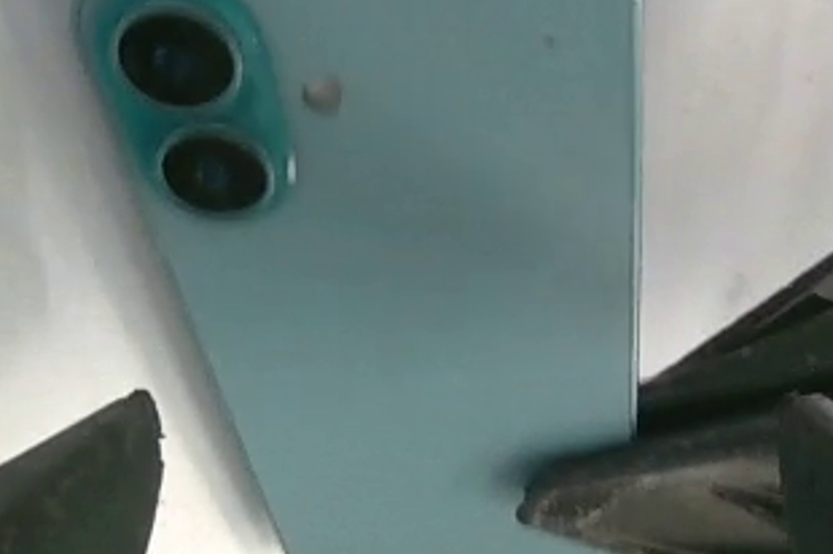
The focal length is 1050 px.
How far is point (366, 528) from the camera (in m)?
0.21
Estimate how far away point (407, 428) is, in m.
0.19
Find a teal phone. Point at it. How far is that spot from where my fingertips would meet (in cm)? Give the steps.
Where the fingertips would meet: pixel (464, 418), depth ~ 14.9 cm
Teal phone: pixel (374, 98), depth ~ 13.9 cm
Forward = object depth - fingertip depth = 13.9 - 14.9 = -1.0 cm
Right of the fingertips ~ -1.2 cm
Down from the fingertips ~ -4.4 cm
Straight-line distance = sqrt(forward**2 + right**2 + down**2) = sqrt((-1.0)**2 + (-1.2)**2 + (-4.4)**2) = 4.7 cm
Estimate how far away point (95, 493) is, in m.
0.12
